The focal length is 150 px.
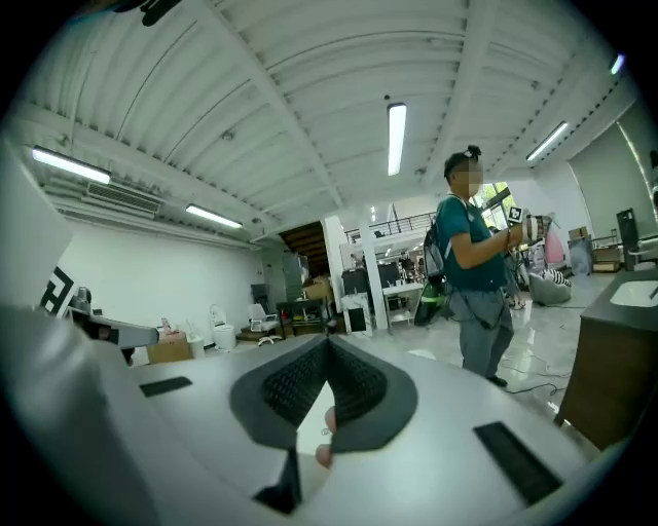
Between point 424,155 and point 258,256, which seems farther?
point 258,256

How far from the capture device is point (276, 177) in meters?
2.28

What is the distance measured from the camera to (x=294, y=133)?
1.36 meters

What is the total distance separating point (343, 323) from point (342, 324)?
0.105 ft

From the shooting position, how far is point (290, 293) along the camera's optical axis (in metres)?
3.97

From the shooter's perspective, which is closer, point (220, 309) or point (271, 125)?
point (271, 125)

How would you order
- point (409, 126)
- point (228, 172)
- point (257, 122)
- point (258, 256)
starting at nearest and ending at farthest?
point (257, 122) < point (409, 126) < point (228, 172) < point (258, 256)

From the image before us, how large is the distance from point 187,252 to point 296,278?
2.74 metres

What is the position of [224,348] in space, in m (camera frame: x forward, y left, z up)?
(2.747, 2.315, -1.945)

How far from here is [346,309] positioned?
9.111ft

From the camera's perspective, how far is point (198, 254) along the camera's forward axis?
10.187 feet

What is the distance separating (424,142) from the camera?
1836mm

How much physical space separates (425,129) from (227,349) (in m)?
5.33

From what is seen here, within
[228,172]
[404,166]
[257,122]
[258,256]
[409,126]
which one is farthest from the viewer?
[258,256]

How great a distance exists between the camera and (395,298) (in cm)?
315.8

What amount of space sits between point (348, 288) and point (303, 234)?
6.665 ft

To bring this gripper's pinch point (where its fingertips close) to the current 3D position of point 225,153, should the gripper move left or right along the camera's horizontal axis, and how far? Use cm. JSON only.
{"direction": "left", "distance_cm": 132.9}

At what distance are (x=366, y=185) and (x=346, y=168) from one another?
742mm

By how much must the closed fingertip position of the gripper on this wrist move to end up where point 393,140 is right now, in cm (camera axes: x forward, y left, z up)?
(135.3, -73.6, 144.5)

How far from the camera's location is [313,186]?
107.46 inches

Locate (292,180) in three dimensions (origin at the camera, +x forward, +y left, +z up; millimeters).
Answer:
(2448, 646, 1374)

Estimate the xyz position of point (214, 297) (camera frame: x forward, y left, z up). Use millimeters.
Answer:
(3293, 2887, -927)

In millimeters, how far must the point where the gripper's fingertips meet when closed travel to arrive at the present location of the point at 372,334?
3066

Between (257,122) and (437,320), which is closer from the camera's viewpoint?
(257,122)

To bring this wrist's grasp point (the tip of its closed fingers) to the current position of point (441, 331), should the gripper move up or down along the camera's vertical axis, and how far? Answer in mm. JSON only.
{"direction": "down", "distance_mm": 1153}

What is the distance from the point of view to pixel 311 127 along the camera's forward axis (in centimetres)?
150.3

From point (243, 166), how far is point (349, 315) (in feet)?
9.84
